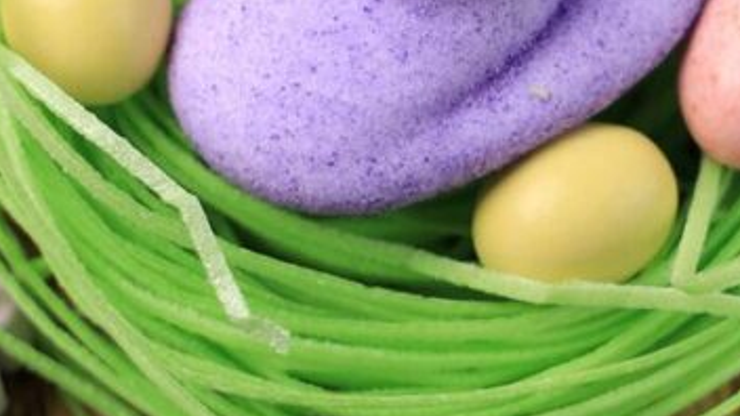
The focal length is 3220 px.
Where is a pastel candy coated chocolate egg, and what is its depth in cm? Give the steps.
Position in the image: (579, 209)
Endpoints: (471, 240), (675, 179)
Span in pixels = sqrt((675 - 471)**2 + (240 - 179)**2) = 213 px
Actual span ~ 2.1 cm
Depth = focal length * actual span / span in pixels = 3220 * 2.1 / 213 = 31.7 cm
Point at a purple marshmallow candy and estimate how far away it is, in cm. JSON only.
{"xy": [434, 7], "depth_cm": 31.0}
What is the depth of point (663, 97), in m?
0.334
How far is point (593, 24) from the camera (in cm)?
31.8
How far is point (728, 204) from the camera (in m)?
0.331
